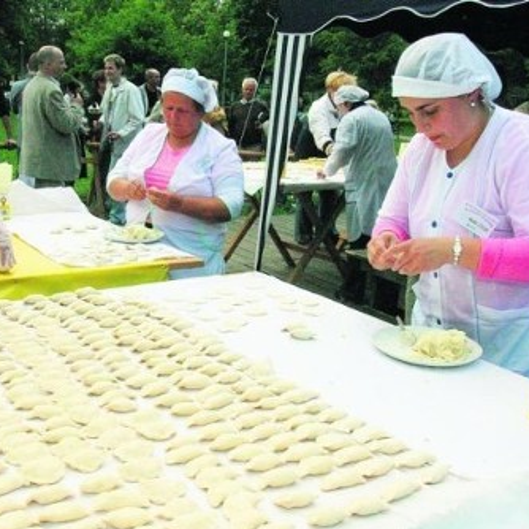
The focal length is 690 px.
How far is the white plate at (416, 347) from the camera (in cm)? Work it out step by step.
Endpoints: (373, 342), (482, 352)
Actual size ≈ 28.4 cm
Size in pixels = √((482 − 373)² + (352 − 342)²) = 109 px
Distance from the camera = focal length × actual size / size in pixels = 690 × 28.4 / 109 = 179.8 cm
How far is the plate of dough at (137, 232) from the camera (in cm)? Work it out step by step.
Endpoints: (106, 234), (162, 234)
Actual size ≈ 24.1 cm
Size in pixels = 162 − 106 = 56 px
Distance from the camera = focal length × actual size / size in pixels = 690 × 24.1 / 56 = 296.9 cm
